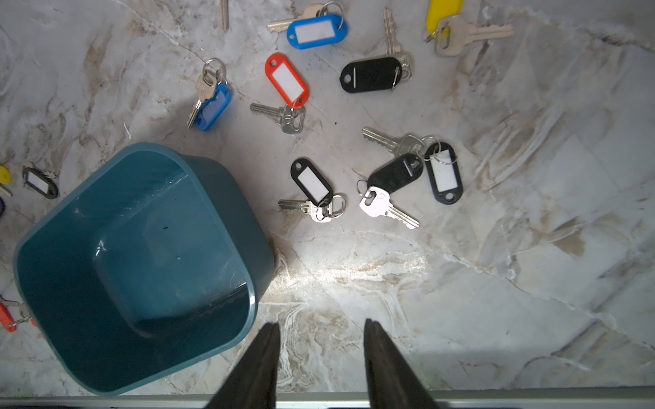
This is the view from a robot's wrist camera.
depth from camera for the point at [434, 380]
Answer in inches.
8.7 inches

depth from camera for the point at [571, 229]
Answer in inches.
7.0 inches

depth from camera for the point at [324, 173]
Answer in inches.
8.2 inches

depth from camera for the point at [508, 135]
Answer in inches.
6.9 inches

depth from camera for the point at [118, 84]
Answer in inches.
9.3 inches

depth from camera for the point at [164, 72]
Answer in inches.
8.8 inches

